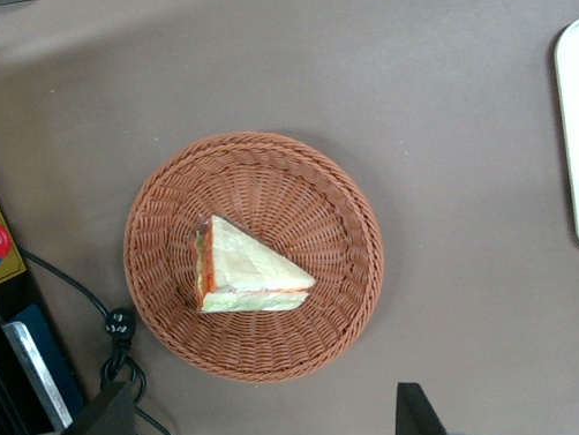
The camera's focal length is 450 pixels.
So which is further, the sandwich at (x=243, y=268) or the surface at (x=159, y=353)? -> the surface at (x=159, y=353)
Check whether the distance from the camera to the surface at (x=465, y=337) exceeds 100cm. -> no
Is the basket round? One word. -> Yes
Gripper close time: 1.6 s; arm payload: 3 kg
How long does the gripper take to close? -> The gripper takes 1.6 s to close.
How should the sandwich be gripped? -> Grip it gently by its sides so the soft bread isn't crushed.
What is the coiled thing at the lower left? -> a black cable
